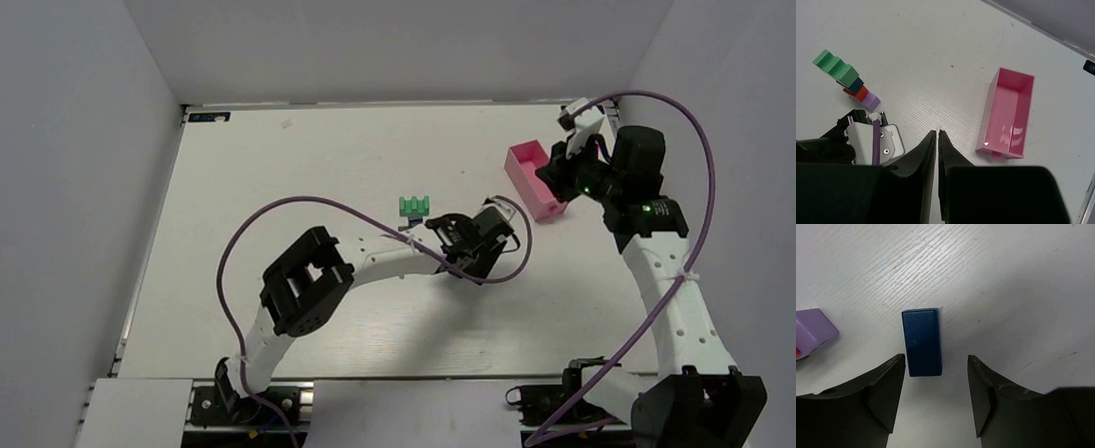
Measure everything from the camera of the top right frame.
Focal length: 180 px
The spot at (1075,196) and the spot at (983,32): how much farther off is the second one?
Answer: Roughly 10.4 cm.
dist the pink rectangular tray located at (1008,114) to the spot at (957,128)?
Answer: Estimated: 12.1 cm.
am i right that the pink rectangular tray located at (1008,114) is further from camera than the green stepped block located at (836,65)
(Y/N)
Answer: Y.
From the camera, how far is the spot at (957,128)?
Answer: It's 40.2 cm away.
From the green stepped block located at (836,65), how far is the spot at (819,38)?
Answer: That's roughly 24.5 cm.
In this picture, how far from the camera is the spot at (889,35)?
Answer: Maybe 46.2 cm.
